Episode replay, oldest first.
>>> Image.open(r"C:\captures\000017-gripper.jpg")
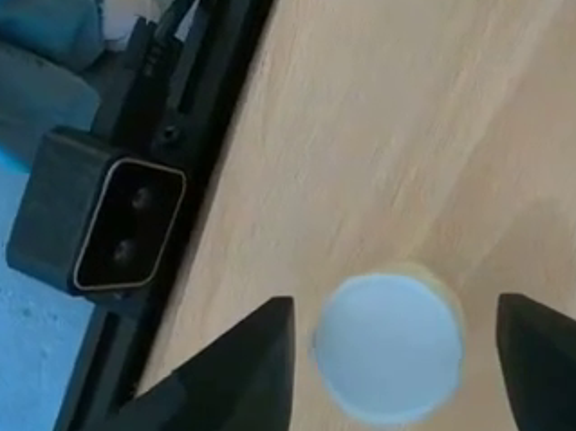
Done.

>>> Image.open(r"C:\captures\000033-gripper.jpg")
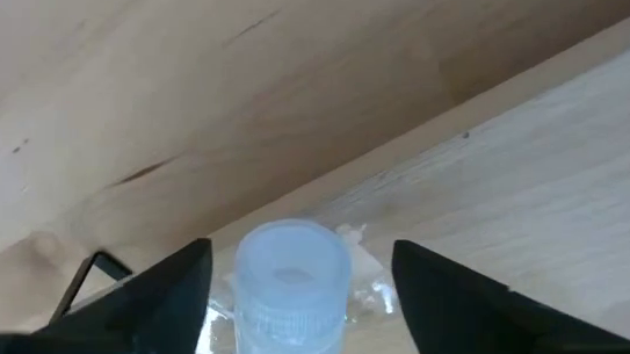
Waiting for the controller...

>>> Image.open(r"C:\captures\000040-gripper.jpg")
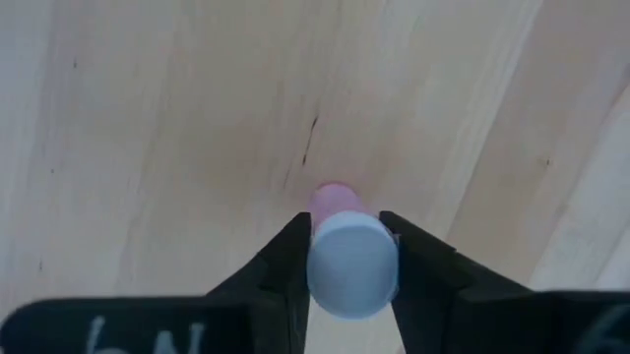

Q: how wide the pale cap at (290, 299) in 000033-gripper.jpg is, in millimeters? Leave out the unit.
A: 31
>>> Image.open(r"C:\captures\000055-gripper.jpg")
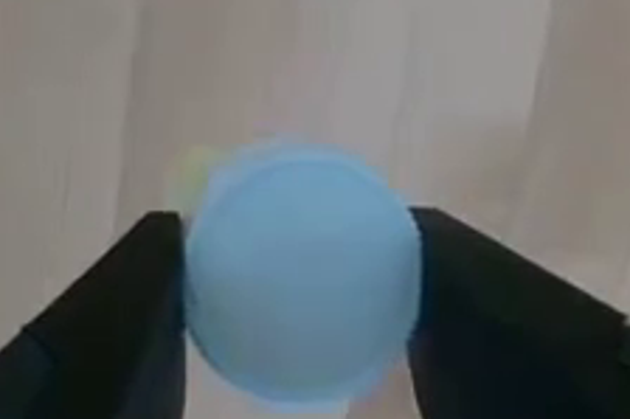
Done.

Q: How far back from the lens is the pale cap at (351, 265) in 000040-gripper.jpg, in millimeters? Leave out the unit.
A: 80
